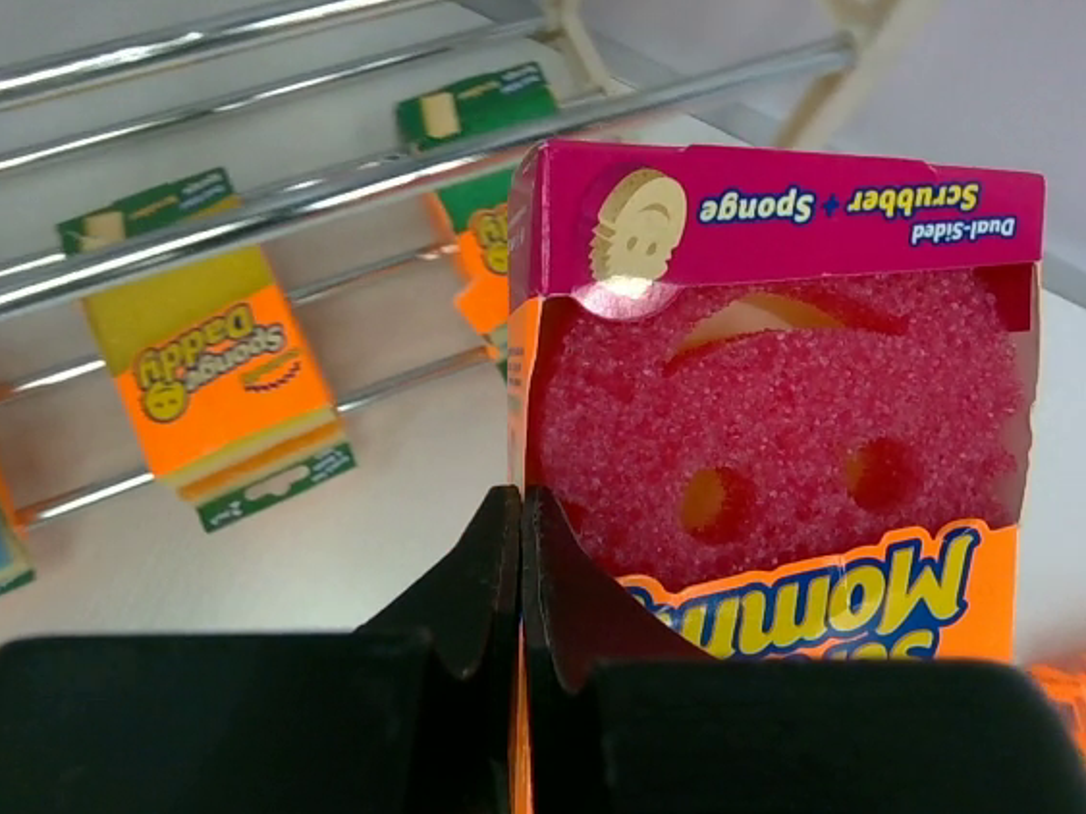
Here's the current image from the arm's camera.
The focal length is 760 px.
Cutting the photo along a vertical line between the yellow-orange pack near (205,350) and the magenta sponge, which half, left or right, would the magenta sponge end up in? right
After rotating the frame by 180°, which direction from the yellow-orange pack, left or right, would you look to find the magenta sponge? left
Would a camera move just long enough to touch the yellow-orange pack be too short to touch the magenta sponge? no
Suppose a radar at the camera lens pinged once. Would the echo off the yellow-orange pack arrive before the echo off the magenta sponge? no
